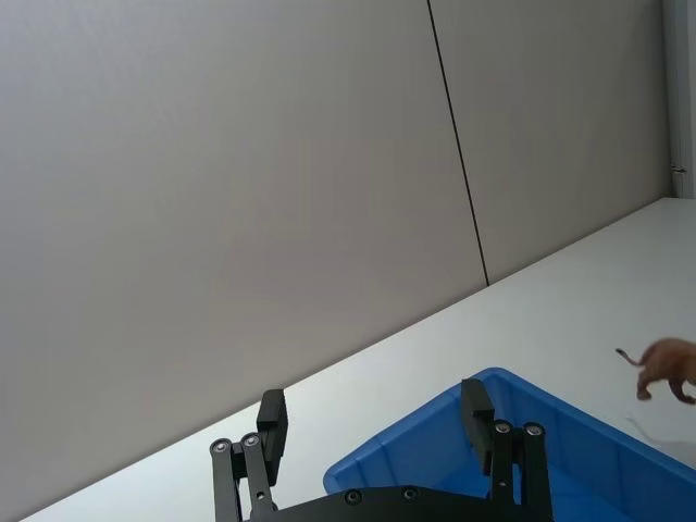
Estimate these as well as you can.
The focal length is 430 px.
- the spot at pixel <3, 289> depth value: 43.6 cm.
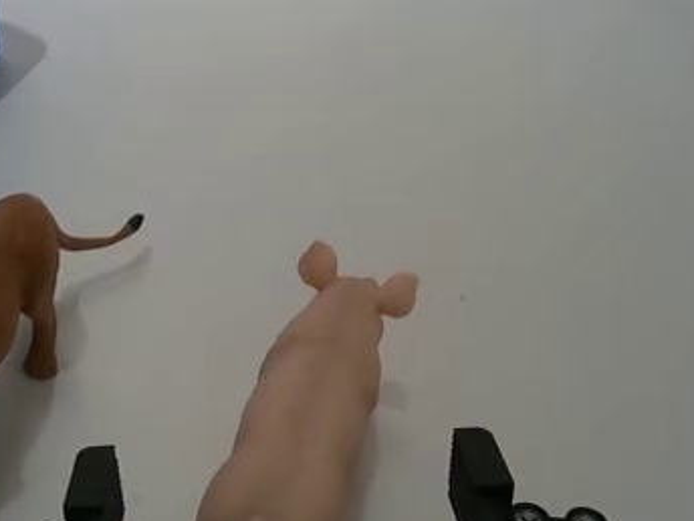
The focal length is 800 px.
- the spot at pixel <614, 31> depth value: 40.2 cm.
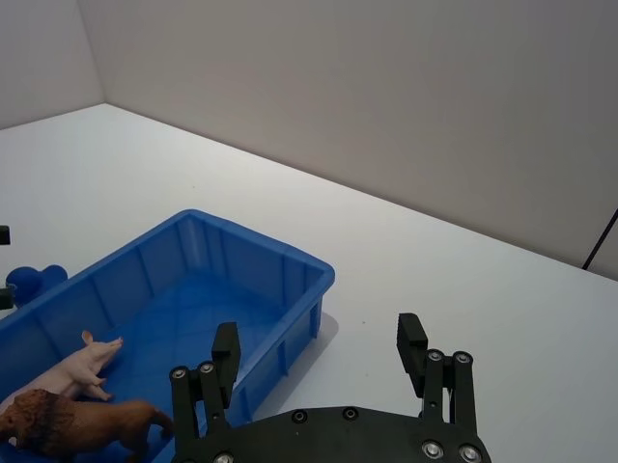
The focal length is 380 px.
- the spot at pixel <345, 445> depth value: 10.2 cm.
